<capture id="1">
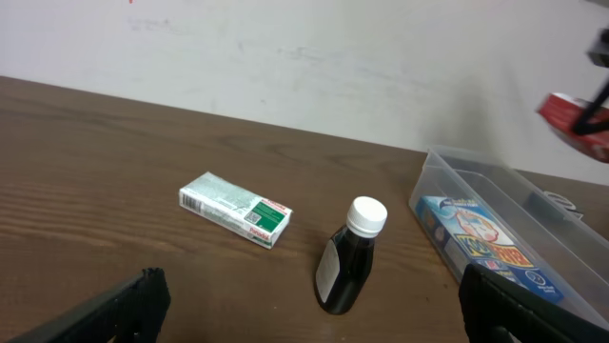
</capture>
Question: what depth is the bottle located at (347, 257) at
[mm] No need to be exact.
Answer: 259

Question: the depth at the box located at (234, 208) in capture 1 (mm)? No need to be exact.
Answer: 338

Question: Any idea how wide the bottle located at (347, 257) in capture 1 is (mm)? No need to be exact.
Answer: 42

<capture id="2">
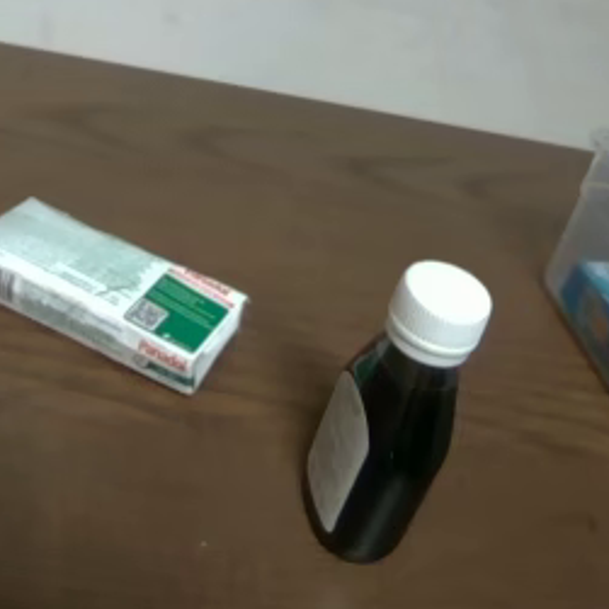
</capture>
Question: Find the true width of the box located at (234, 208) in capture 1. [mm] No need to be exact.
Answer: 48

